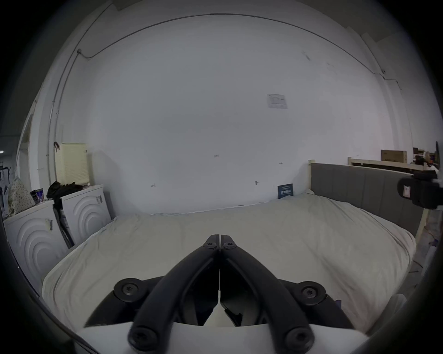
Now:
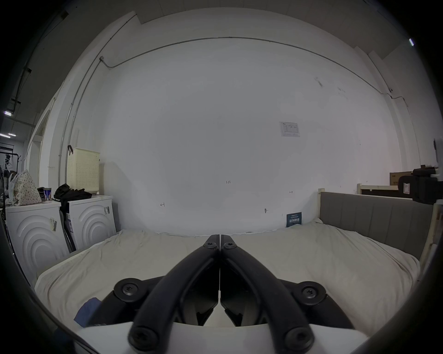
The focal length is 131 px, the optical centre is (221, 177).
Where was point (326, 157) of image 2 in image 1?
[315, 129]
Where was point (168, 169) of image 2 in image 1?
[155, 148]
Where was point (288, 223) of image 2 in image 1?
[280, 194]
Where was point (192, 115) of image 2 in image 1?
[176, 92]
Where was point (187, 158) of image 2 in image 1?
[173, 135]
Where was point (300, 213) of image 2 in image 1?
[291, 185]
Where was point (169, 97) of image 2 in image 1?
[152, 77]
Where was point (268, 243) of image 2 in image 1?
[261, 214]
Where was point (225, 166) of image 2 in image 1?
[213, 140]
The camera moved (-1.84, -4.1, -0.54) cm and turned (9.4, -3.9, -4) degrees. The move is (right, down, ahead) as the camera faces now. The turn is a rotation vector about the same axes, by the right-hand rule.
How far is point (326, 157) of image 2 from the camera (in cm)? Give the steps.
In image 1: (315, 129)
Lens distortion: too large to triangulate
Depth by eye ≈ 117.9 cm
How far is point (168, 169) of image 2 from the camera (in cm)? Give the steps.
In image 1: (155, 148)
Lens distortion: too large to triangulate
Depth by eye ≈ 119.6 cm
